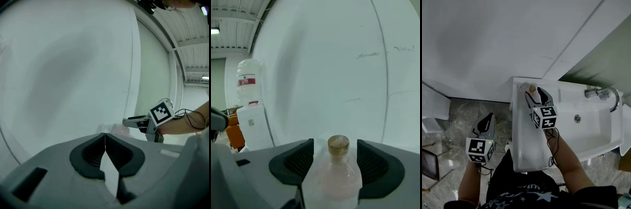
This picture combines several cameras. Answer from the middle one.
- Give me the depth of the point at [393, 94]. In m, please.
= 0.095
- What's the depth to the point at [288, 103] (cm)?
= 37.6
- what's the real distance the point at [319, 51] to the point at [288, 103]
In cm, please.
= 26.4
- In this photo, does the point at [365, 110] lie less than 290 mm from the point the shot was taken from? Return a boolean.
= true
